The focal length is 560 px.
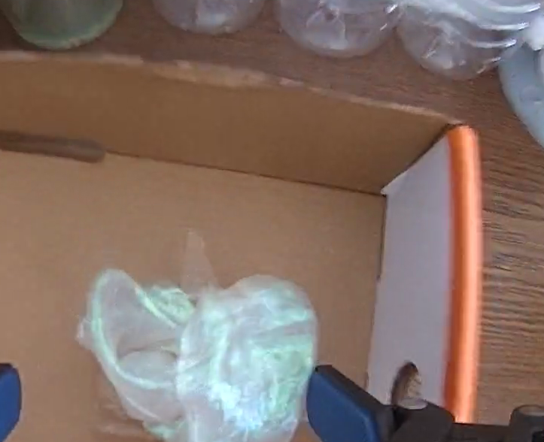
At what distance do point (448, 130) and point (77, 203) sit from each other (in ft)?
0.496

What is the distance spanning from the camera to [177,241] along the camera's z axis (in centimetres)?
22.6

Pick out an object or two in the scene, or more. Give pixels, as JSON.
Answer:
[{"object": "crumpled clear plastic bag", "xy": [208, 362]}]

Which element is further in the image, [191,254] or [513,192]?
[513,192]

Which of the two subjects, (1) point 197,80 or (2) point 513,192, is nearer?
(1) point 197,80

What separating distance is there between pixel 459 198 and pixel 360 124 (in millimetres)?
43

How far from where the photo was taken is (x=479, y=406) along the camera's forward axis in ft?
0.723

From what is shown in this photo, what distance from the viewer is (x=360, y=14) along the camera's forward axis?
0.779ft

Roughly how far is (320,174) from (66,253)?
0.361 feet

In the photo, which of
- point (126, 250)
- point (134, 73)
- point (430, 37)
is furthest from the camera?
point (430, 37)

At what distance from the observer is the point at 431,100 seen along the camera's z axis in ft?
0.876

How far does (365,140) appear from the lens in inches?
7.93

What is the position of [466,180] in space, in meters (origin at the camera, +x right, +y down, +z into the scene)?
(0.063, -0.013, 0.173)

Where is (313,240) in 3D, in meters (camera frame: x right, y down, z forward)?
(0.017, 0.008, 0.232)

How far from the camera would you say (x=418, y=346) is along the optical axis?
7.24 inches

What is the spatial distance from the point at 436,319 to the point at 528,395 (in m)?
0.091

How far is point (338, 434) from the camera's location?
114mm

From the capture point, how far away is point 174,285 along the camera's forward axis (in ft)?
0.718
